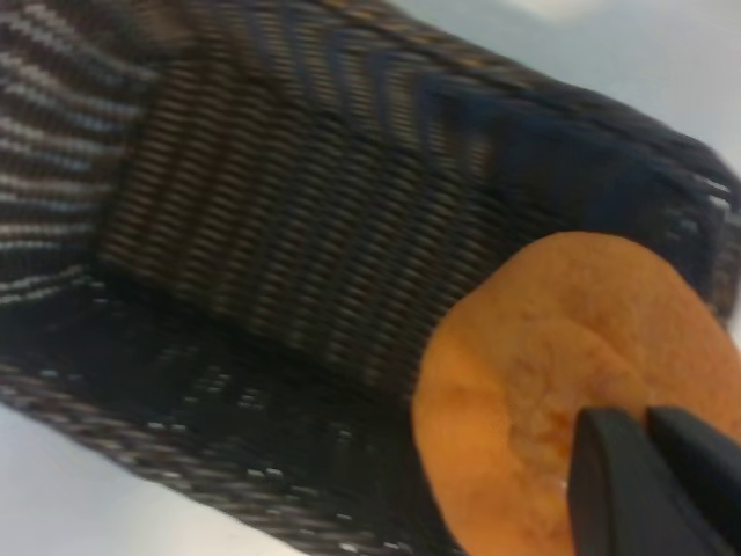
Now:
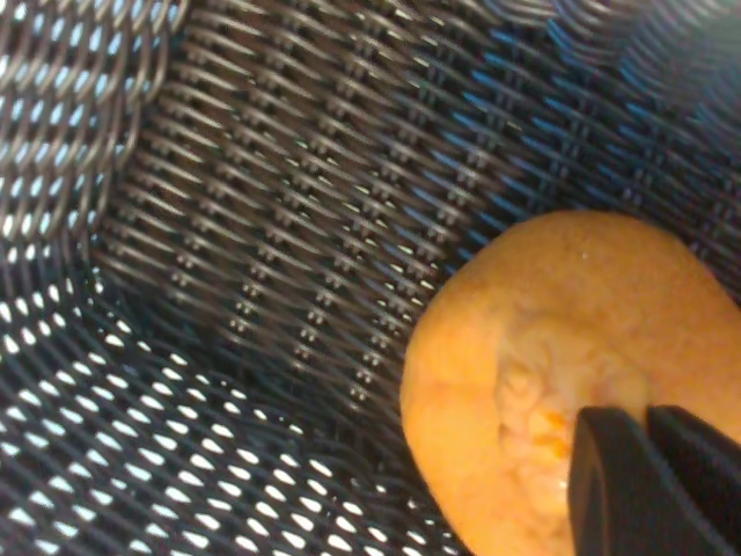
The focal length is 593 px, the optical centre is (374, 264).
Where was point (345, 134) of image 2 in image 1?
[240, 183]
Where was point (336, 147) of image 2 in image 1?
[235, 191]
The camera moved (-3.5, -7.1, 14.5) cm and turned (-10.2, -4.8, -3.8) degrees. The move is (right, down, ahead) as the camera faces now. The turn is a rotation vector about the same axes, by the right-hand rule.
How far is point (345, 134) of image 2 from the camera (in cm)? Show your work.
Match in image 1: (240, 183)
Lens distortion: small
With the camera's turn undone = (240, 183) rotated by (10.2, 4.8, 3.8) degrees = (296, 66)
Shift in y = 66 - 134 = -68 px
Pixels from centre = 66 - 264 = -198 px
Depth = (focal length * move down - pixels from centre * move ahead) / shift = (593 * (-7.1) - (-198) * 14.5) / (-68) = (-4210.3 - (-2871)) / (-68) = -1339.3 / (-68) = 19.7 cm
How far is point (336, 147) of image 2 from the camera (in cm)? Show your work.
Match in image 1: (235, 191)
Lens distortion: small
With the camera's turn undone = (235, 191) rotated by (10.2, 4.8, 3.8) degrees = (291, 75)
Shift in y = 75 - 147 = -72 px
Pixels from centre = 75 - 264 = -189 px
Depth = (focal length * move down - pixels from centre * move ahead) / shift = (593 * (-7.1) - (-189) * 14.5) / (-72) = (-4210.3 - (-2740.5)) / (-72) = -1469.8 / (-72) = 20.4 cm
